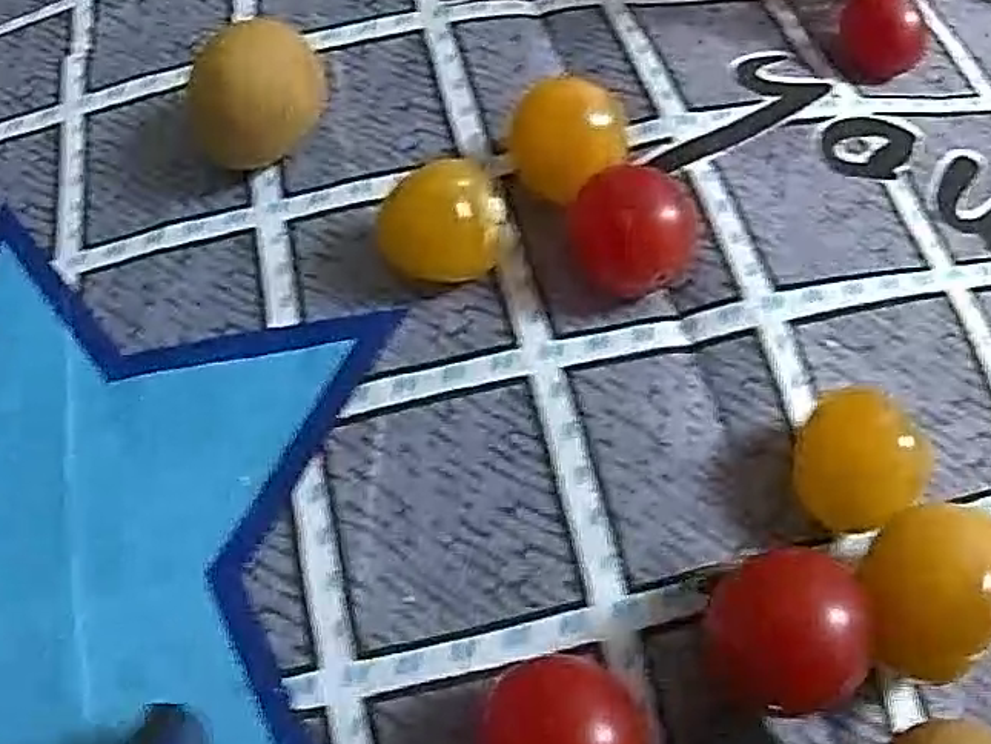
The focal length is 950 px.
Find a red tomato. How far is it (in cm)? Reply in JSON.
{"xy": [563, 730], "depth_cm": 10.9}
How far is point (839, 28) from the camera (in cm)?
17.3
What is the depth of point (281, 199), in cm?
16.7
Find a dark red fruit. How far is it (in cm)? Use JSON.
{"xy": [632, 217], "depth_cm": 14.2}
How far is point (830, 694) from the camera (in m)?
0.113
